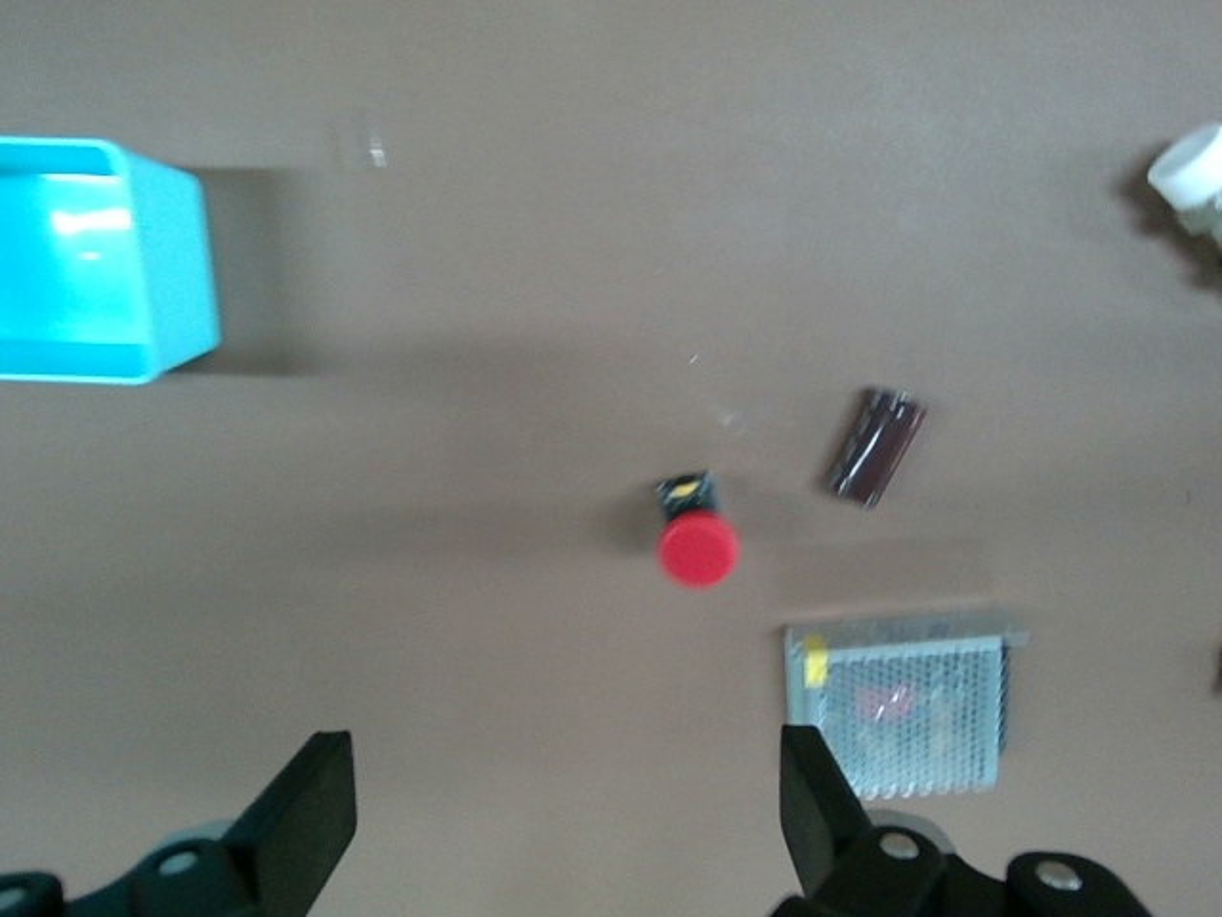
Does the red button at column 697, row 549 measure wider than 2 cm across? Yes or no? yes
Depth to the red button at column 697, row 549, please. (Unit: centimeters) around 36.2 cm
